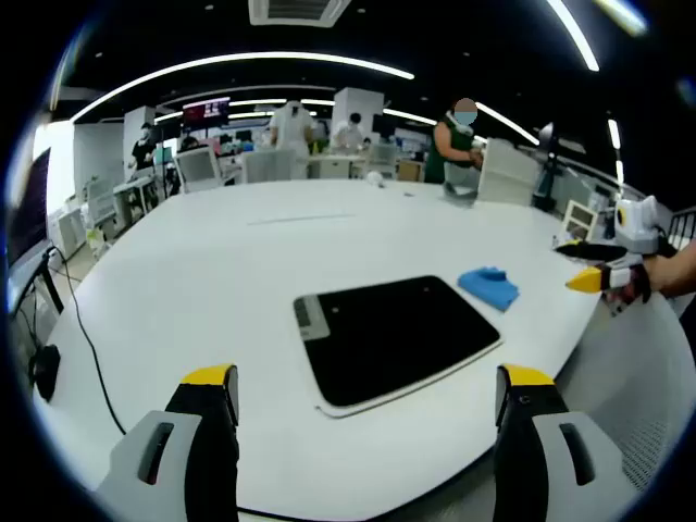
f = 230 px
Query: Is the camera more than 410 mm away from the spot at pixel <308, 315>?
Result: no
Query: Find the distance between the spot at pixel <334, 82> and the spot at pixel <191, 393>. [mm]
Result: 5716 mm
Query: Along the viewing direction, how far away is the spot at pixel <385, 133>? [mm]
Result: 3808 mm
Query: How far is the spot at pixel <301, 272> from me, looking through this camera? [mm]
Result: 356 mm
